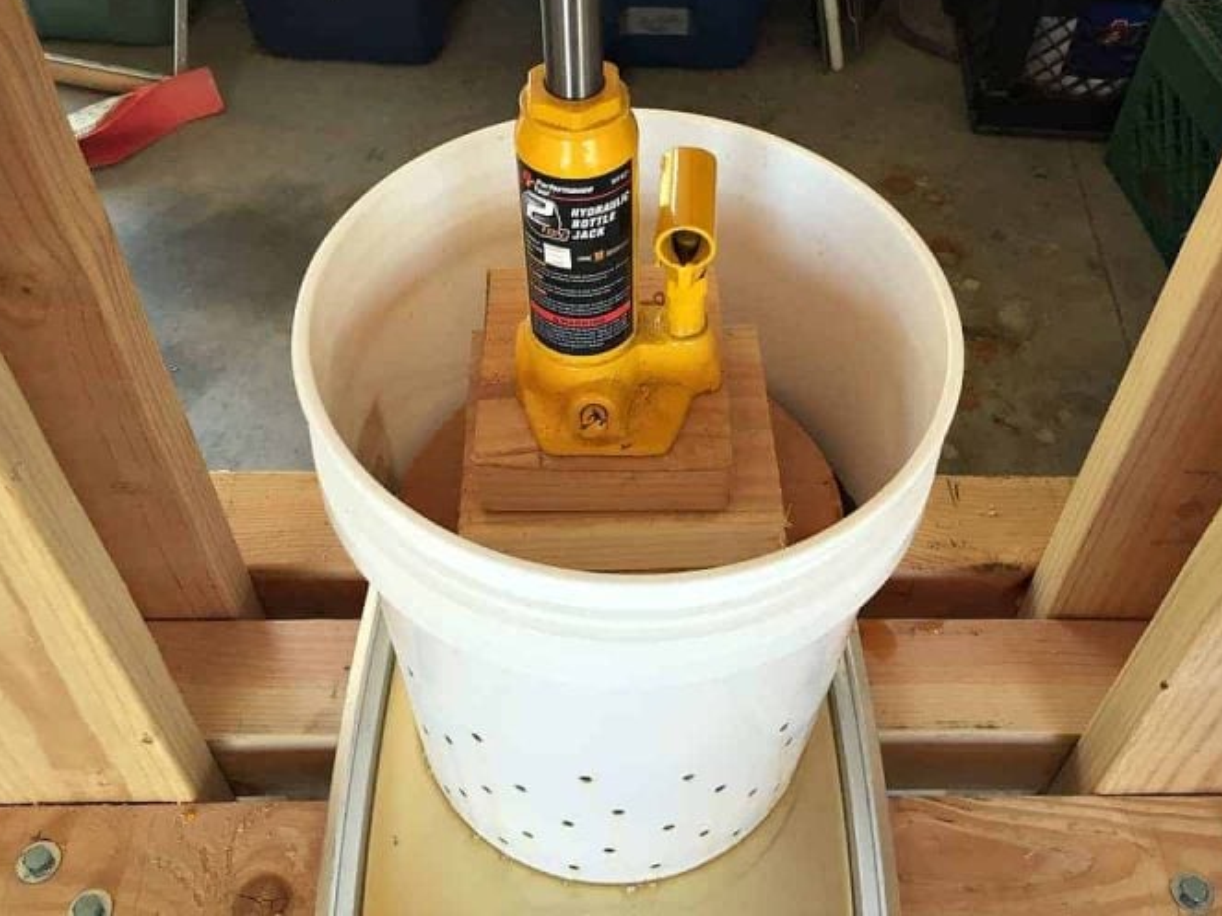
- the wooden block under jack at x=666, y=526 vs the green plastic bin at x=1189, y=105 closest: the wooden block under jack
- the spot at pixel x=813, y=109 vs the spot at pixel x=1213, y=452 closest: the spot at pixel x=1213, y=452
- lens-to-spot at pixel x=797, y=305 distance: 1079 millimetres
